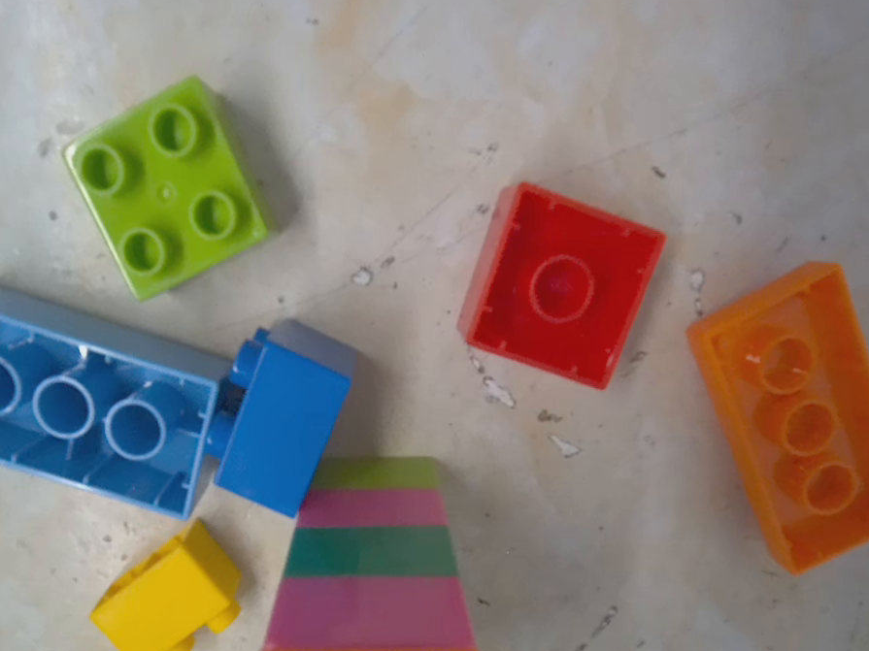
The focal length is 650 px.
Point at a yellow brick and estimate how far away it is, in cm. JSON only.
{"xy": [171, 596], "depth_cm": 16.4}
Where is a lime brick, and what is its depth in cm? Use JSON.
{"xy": [158, 171], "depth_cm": 13.4}
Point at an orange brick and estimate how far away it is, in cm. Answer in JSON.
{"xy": [780, 348], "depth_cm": 15.5}
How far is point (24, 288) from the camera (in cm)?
16.0
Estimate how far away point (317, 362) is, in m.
0.133
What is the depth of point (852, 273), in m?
0.157
